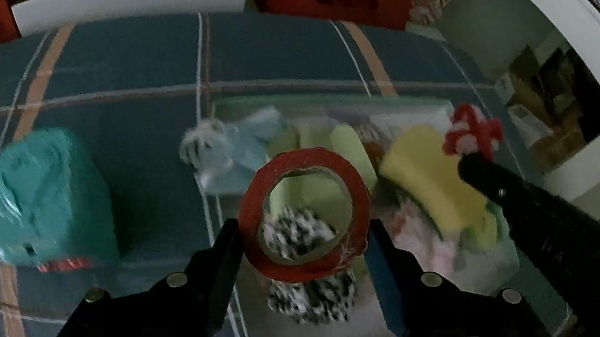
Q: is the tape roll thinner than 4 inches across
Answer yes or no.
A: yes
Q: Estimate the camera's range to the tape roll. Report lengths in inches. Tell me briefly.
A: Its depth is about 4.5 inches.
